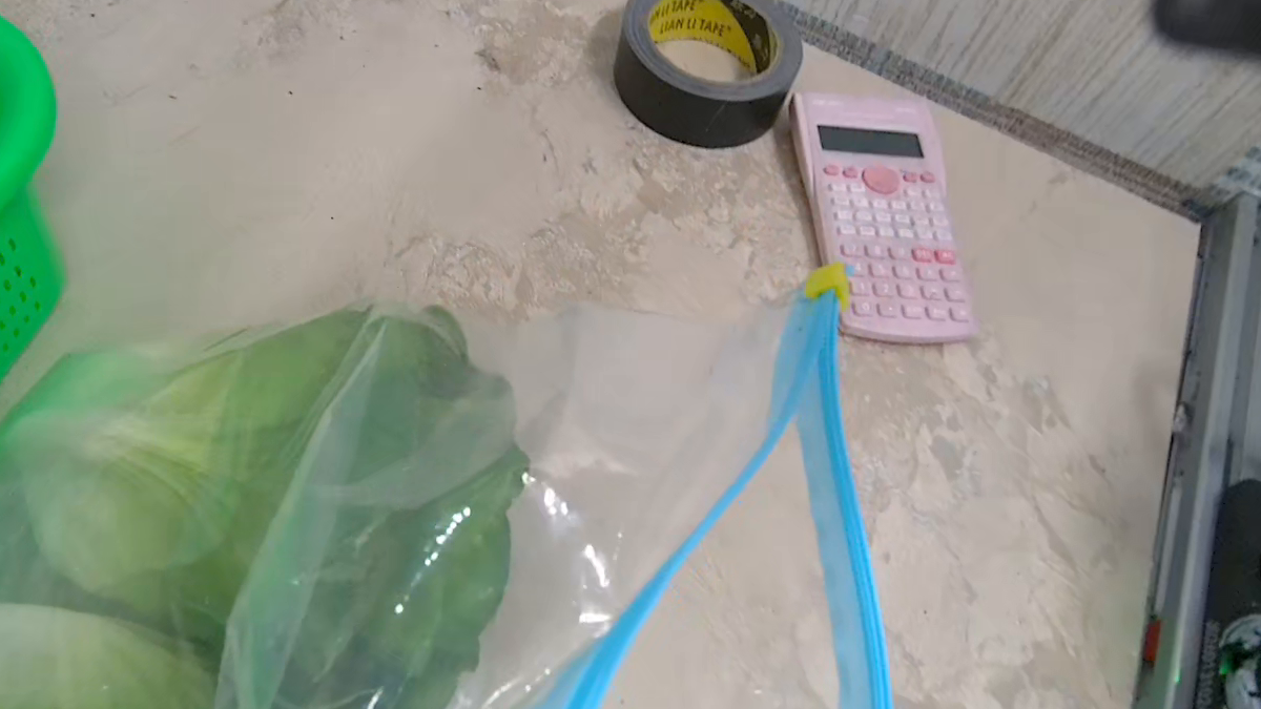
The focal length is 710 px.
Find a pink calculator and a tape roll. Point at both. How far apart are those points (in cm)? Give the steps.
Pink calculator: at (868, 145), depth ≈ 41.0 cm
Tape roll: at (686, 5), depth ≈ 43.4 cm
Offset across the image ≈ 13.5 cm
Depth offset = 43.4 - 41.0 = 2.4 cm
Distance = √(offset across the image² + depth offset²) = √(13.5² + 2.4²) = 13.7 cm
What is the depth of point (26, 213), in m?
0.28
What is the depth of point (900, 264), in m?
0.38
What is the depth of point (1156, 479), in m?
0.34
